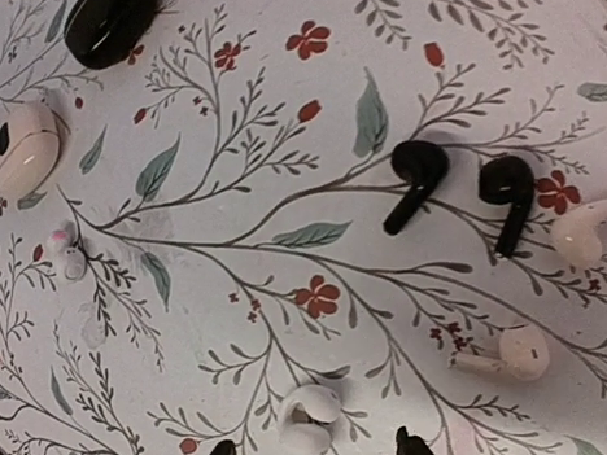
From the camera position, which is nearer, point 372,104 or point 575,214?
point 575,214

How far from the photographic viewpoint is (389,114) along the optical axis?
0.477 ft

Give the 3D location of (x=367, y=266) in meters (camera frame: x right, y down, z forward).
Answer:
(0.021, 0.013, 0.146)

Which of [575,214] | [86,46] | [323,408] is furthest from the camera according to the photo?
[86,46]

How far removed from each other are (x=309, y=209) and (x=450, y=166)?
0.167ft

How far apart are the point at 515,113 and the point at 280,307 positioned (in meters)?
0.105

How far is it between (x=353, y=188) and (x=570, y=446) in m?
0.117

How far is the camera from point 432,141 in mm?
140

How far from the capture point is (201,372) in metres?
0.170

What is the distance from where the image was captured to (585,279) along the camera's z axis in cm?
11.9

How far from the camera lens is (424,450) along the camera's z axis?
0.267 ft

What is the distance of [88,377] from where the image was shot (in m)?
0.196

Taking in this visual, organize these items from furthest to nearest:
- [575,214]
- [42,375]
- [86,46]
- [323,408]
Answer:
[42,375]
[86,46]
[323,408]
[575,214]

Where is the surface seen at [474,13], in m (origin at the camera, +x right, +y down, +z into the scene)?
(0.059, -0.075, 0.135)

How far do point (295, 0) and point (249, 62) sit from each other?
1.24 inches

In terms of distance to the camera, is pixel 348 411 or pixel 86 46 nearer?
pixel 348 411

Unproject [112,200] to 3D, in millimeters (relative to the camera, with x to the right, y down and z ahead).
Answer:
(-89, -13, 192)

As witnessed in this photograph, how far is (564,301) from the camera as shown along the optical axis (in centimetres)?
12.1

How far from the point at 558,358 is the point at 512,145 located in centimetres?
7.0

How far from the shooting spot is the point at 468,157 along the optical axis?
135mm

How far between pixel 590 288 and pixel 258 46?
0.150 m

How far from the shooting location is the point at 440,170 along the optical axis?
12.8 cm

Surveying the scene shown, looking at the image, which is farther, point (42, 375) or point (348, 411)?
point (42, 375)
